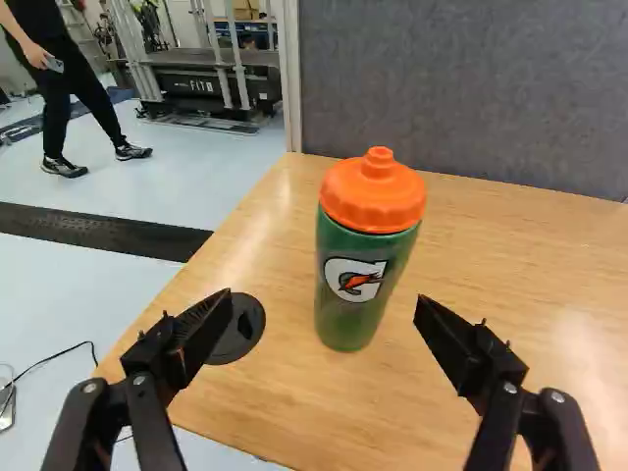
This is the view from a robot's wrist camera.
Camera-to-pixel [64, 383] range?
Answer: 84.6 centimeters
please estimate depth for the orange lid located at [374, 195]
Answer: 13.5 centimeters
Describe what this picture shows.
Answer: A green sports bottle with an orange lid stands on a wooden table between two black gripper fingers, with a person in dark clothes and some equipment in the background.
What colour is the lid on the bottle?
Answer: The lid is orange.
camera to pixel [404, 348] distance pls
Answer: 27.5 centimeters
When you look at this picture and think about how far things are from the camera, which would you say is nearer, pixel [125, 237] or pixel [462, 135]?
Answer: pixel [462, 135]
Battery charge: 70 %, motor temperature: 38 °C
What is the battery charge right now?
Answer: The battery charge is 70 %.
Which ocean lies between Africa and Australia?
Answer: The Indian Ocean lies between Africa and Australia.
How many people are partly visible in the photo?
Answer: One person is partly visible.
